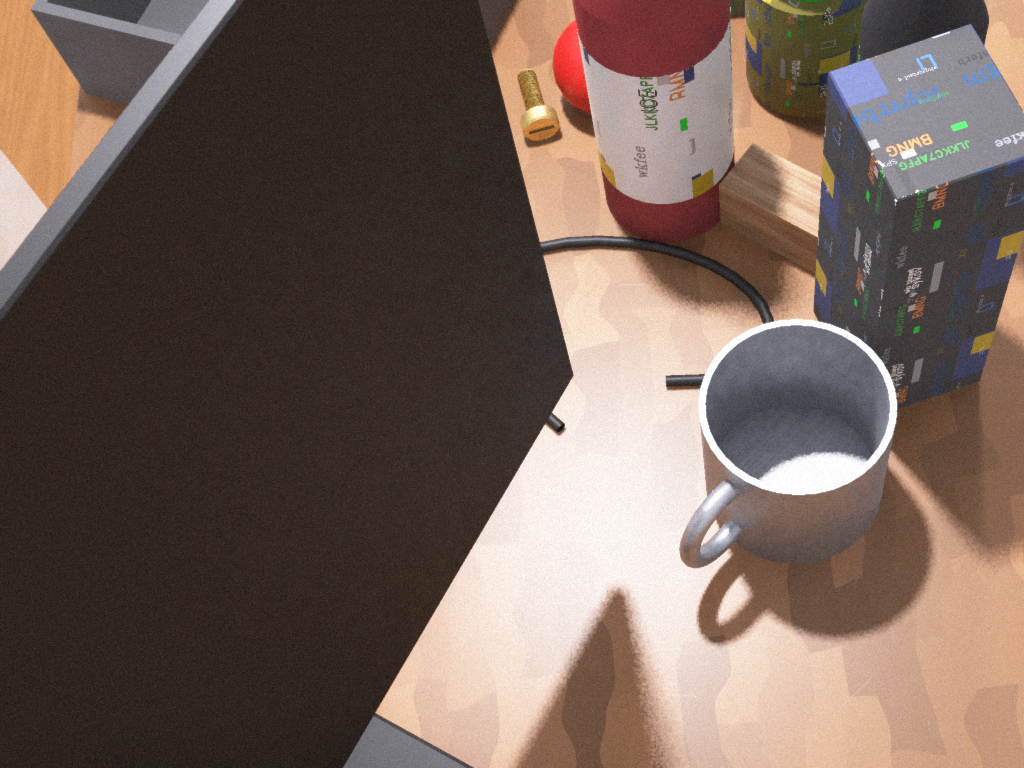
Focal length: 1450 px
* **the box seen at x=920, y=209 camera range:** 59.3 centimetres.
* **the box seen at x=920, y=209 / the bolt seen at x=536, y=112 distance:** 32.1 centimetres.
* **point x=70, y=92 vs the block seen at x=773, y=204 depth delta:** 102.2 centimetres.
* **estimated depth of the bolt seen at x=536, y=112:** 86.1 centimetres.
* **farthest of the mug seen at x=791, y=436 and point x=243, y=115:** The mug seen at x=791, y=436.
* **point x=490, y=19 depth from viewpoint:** 90.5 centimetres.
